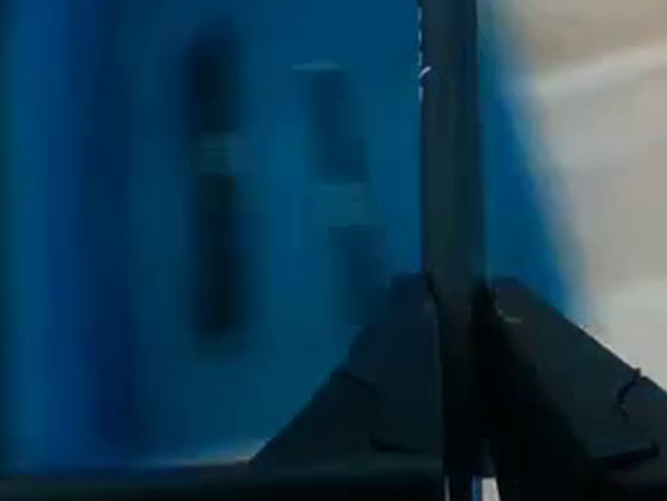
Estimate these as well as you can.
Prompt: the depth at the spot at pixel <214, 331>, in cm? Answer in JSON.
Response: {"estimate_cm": 30.5}

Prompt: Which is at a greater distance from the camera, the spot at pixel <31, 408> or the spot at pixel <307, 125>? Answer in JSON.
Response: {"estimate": "spot at pixel <307, 125>"}

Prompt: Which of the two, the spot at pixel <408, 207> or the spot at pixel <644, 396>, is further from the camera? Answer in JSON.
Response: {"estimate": "spot at pixel <408, 207>"}

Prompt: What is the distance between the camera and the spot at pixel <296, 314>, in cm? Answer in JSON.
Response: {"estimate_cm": 30.0}

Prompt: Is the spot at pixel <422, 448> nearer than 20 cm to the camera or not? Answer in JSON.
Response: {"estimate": true}

